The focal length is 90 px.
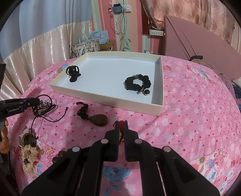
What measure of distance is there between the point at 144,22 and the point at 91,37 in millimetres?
585

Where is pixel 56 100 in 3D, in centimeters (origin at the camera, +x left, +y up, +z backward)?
(19.1, -0.6, -22.9)

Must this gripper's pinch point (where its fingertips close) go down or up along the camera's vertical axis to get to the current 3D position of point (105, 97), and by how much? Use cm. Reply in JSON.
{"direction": "up", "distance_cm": 4.0}

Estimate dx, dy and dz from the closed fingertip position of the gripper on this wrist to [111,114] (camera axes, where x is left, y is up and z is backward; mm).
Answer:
(20, 5, -59)

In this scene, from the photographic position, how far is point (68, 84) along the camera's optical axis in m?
0.277

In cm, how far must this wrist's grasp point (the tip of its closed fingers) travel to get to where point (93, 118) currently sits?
7.2

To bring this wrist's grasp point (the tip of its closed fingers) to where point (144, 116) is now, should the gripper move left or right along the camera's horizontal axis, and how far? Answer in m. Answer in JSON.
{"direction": "right", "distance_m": 0.046}

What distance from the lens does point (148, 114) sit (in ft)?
0.588

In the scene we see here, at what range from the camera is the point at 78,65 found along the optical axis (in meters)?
0.349

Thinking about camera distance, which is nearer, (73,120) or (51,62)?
(73,120)

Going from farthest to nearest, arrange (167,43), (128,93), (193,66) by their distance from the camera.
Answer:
1. (167,43)
2. (193,66)
3. (128,93)

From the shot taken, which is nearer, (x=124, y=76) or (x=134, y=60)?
(x=124, y=76)

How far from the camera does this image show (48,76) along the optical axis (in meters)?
0.302

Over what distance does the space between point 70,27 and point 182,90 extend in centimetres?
78.9

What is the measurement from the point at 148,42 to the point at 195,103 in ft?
3.069

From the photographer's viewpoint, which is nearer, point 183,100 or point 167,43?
point 183,100

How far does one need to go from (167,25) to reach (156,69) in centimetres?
73.5

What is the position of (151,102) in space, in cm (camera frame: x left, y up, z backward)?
(-6.8, -0.8, -19.9)

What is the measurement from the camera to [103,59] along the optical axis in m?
0.366

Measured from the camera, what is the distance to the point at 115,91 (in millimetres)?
230

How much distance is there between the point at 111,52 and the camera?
0.349 metres

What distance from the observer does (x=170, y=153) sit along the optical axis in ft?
0.172

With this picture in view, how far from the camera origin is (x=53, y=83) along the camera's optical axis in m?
0.249

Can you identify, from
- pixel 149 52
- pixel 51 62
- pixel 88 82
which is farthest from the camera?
pixel 149 52

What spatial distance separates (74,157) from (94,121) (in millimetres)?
123

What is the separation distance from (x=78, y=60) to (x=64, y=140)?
1.064 feet

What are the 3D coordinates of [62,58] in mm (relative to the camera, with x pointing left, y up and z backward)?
(408, 286, -508)
